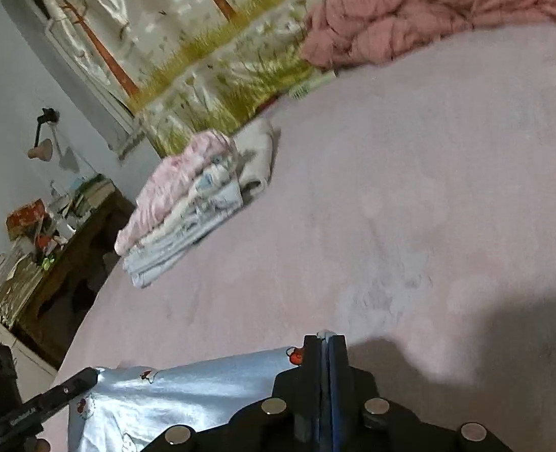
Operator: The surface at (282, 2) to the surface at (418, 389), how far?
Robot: 1183 millimeters
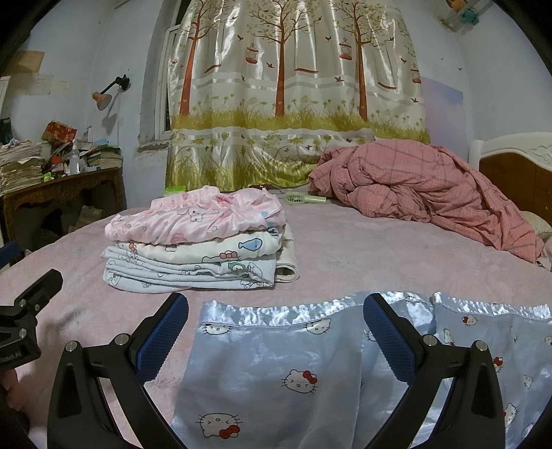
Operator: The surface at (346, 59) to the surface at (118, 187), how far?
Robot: 1559 millimeters
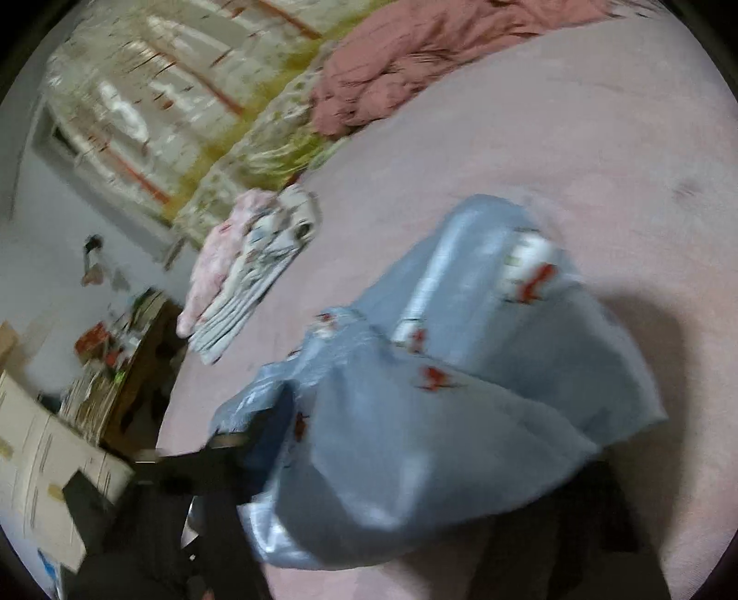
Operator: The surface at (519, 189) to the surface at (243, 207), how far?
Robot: 376 millimeters
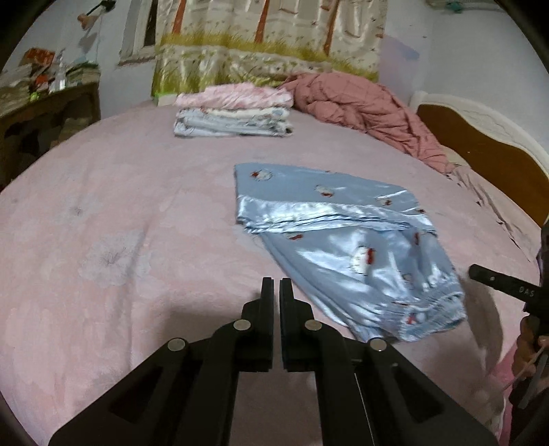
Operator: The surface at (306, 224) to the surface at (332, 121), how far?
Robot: 899 millimeters
